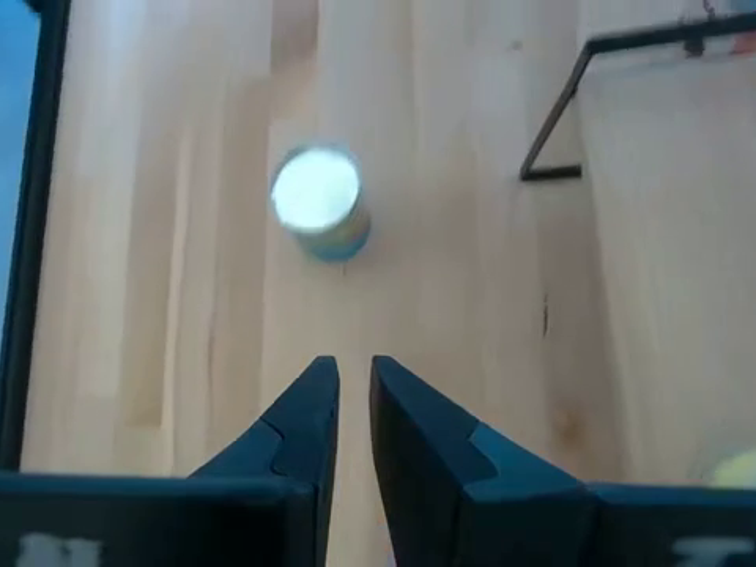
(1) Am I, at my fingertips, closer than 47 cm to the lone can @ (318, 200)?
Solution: Yes
